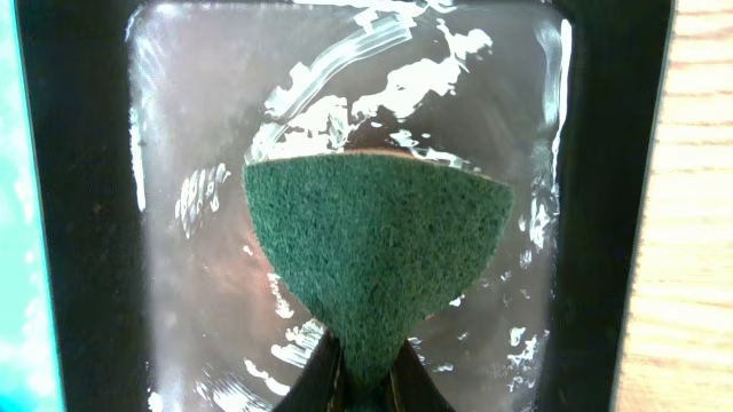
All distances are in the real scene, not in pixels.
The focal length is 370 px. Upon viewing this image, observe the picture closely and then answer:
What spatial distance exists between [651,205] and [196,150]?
0.18 metres

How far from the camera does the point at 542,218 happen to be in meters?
0.15

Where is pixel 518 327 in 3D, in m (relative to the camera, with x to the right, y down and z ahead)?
(0.064, 0.051, 0.154)

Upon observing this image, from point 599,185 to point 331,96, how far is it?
0.10 m

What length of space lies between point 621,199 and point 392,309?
0.09 meters

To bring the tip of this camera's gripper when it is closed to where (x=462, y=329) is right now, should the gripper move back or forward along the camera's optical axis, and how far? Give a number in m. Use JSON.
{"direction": "forward", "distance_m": 0.061}

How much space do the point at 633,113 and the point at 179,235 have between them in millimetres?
170

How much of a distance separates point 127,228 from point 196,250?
28 millimetres

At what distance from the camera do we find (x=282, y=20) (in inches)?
5.55

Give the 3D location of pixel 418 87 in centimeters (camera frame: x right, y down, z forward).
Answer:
(2.1, -4.5, 14.2)

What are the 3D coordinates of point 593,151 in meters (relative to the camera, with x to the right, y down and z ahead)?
(0.080, -0.018, 0.128)

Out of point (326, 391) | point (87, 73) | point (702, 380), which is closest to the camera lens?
point (326, 391)

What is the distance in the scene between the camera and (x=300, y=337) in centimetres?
16.1

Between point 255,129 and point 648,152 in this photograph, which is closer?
point 648,152

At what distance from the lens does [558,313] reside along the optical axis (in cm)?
14.7

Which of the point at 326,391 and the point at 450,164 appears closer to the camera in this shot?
the point at 326,391

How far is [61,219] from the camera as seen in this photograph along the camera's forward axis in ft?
0.41

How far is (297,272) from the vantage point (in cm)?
7.9

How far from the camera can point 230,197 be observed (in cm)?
15.3

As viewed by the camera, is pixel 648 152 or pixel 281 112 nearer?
pixel 648 152

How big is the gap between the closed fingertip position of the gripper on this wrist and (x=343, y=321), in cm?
2.6

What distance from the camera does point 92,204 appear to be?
0.14 m

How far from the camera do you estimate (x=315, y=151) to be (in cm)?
14.8

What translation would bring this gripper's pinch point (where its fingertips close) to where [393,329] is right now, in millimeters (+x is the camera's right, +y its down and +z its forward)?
(6, -11, -24)

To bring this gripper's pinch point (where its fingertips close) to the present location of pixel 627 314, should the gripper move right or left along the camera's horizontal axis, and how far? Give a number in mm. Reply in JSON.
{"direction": "right", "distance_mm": 80}

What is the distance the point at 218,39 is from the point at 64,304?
0.11 m

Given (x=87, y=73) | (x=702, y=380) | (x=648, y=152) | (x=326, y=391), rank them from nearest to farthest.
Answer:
(x=326, y=391), (x=648, y=152), (x=87, y=73), (x=702, y=380)
